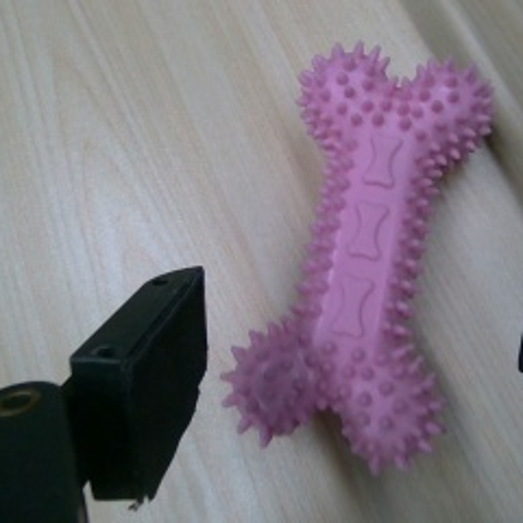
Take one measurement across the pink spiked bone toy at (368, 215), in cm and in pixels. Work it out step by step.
Actual span ≈ 9.6 cm
Edges: (331, 408), (395, 78)
Span in pixels = √((395 - 331)² + (408 - 78)²) = 336 px
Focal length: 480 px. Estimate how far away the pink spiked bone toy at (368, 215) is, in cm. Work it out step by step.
Depth = focal length · actual span / span in pixels = 480 · 9.6 / 336 = 13.7 cm
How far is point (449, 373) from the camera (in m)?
0.144
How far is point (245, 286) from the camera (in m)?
0.155
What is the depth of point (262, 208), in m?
0.160
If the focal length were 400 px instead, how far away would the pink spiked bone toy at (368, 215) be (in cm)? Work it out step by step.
Depth = focal length · actual span / span in pixels = 400 · 9.6 / 336 = 11.4 cm
